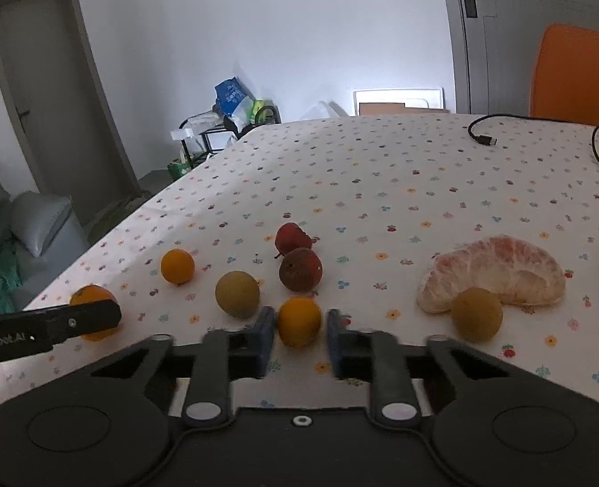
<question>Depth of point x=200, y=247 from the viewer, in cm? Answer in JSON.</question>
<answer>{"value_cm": 26.6}</answer>
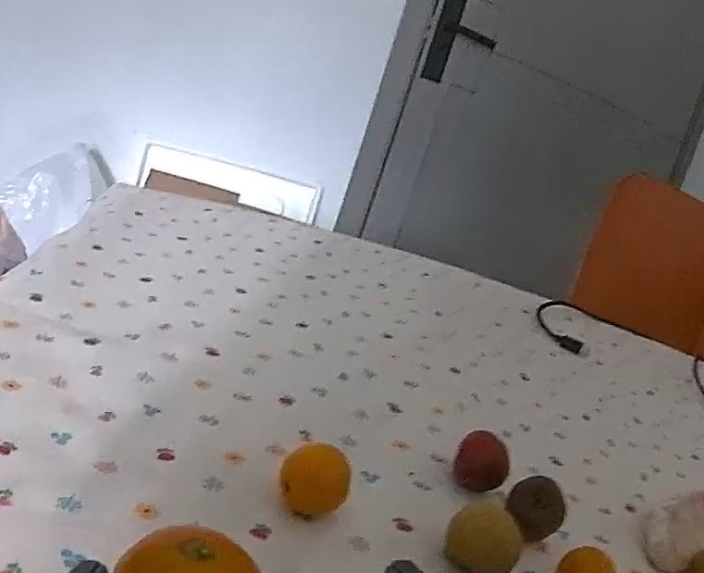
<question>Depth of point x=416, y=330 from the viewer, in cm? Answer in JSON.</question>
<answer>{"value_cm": 42.6}</answer>
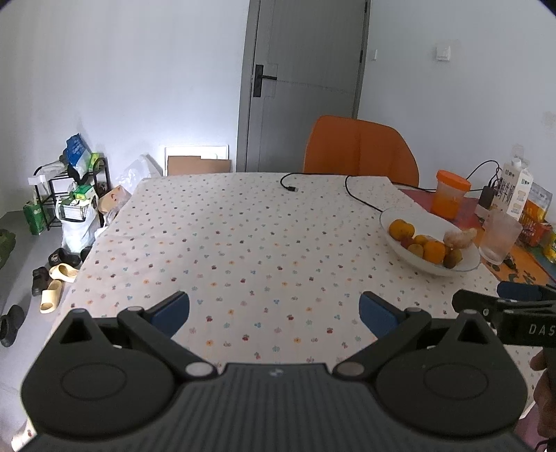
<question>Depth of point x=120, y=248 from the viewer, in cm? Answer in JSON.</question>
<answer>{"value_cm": 34.4}</answer>
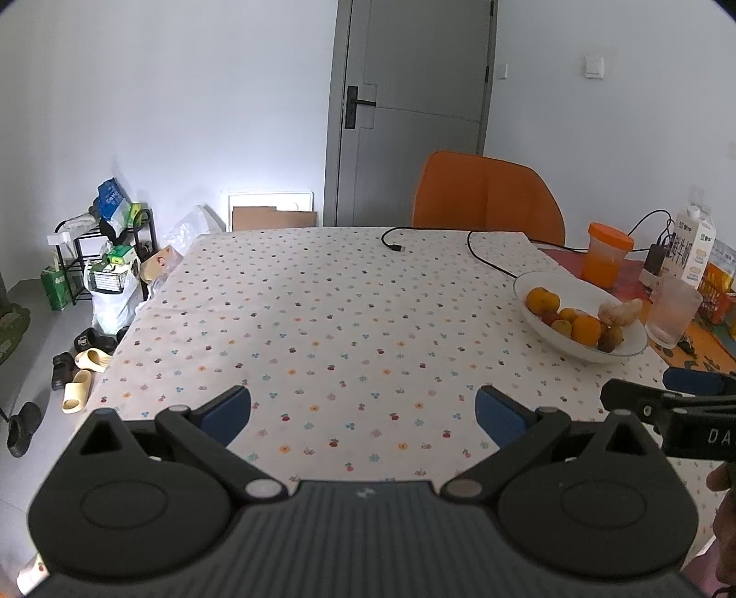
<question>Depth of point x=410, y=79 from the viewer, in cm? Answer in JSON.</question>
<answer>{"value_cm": 149.0}</answer>
